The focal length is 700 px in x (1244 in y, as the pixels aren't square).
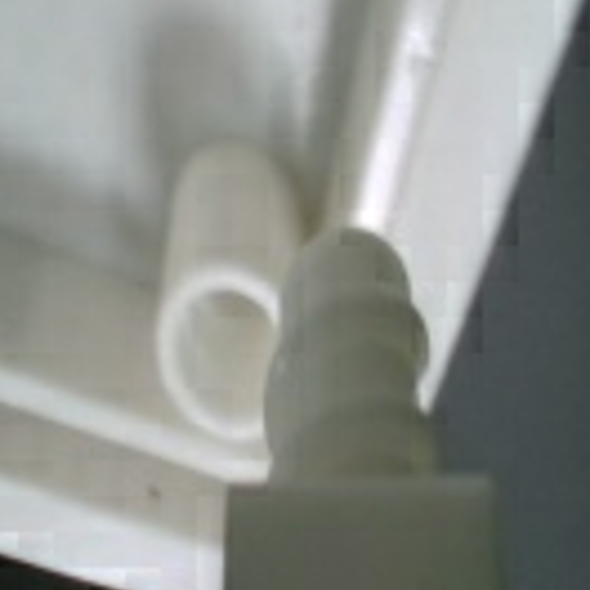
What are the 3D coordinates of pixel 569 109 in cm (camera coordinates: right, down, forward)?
(6.4, -2.4, 16.4)

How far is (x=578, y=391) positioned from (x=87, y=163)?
0.458 feet

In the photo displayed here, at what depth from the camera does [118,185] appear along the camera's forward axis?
16.6cm

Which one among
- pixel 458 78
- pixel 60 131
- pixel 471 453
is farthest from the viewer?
pixel 471 453

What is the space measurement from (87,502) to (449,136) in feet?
0.346

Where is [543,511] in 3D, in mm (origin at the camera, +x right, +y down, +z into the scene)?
(80, 39, 226)

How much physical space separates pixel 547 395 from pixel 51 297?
0.448 ft

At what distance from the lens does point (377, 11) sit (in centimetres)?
13.8

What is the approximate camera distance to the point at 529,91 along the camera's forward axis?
132mm

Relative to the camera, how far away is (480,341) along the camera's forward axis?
7.70 inches

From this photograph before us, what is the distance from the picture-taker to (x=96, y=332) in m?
0.167

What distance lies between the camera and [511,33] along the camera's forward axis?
0.127 m

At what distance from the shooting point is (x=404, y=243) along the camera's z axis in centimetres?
14.5

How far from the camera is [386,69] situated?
13.0 centimetres

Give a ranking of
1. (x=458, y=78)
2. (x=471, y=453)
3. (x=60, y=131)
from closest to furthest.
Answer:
(x=458, y=78) < (x=60, y=131) < (x=471, y=453)

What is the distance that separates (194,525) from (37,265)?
54 millimetres

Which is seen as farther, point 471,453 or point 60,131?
point 471,453

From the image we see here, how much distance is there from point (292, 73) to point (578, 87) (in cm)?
6.6

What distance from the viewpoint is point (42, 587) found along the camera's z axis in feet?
0.799

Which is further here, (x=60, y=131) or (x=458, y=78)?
(x=60, y=131)

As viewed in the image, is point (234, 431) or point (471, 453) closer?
point (234, 431)

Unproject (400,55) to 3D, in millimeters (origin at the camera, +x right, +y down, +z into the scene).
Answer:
(19, -24, 128)

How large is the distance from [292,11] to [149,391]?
0.060 metres
